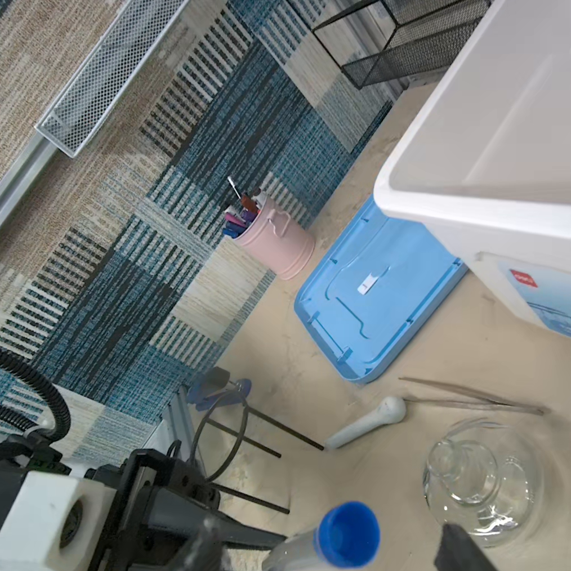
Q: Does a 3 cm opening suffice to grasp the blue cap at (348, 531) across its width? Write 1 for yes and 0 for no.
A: 1
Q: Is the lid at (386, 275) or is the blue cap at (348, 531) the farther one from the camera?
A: Farther: the lid
